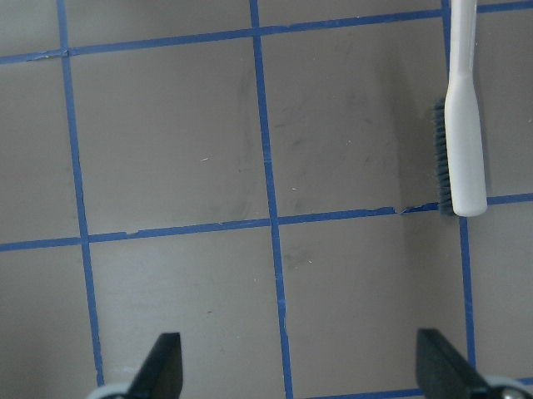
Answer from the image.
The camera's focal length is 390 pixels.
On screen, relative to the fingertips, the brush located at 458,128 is higher.
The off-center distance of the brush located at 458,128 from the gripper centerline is 194 millimeters right.
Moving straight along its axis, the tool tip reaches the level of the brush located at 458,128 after 278 millimeters.
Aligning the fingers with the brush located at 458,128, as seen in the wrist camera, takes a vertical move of 109 millimeters up.
